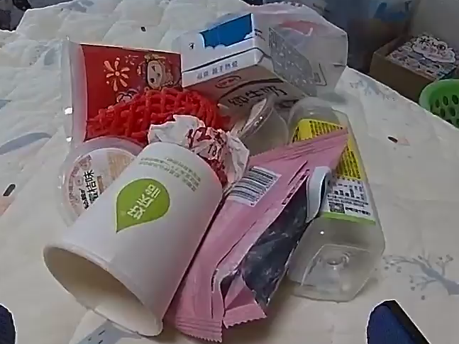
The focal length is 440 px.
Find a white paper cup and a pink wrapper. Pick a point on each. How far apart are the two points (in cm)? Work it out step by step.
White paper cup: at (123, 259), depth ≈ 17.9 cm
Pink wrapper: at (277, 176), depth ≈ 24.5 cm
Difference across the image ≈ 8.6 cm
Depth difference = 24.5 - 17.9 = 6.6 cm
Straight-line distance = sqrt(difference across the image^2 + depth difference^2) = sqrt(8.6^2 + 6.6^2) = 10.8 cm
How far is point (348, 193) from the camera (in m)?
0.230
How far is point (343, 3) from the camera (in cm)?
100.2
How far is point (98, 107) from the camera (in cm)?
30.9
